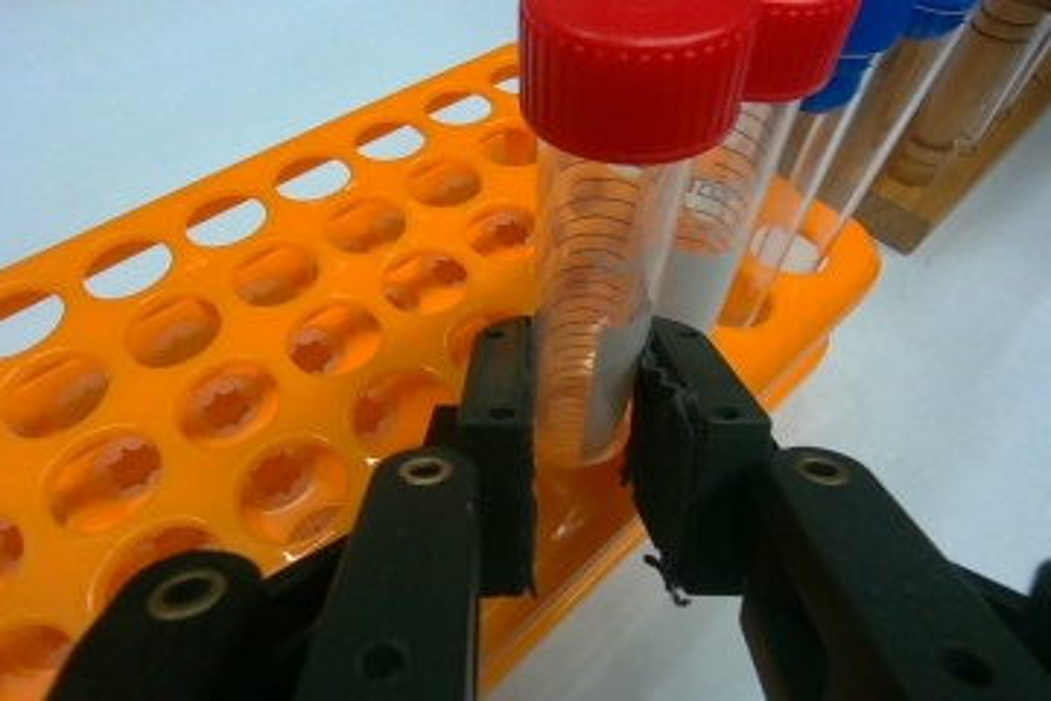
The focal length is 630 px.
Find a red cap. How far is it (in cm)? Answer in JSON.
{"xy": [634, 65], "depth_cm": 4.0}
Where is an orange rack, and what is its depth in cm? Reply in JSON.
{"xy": [182, 372], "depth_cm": 11.9}
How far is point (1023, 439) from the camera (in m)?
0.17
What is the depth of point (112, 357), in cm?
12.0
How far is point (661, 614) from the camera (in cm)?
14.1
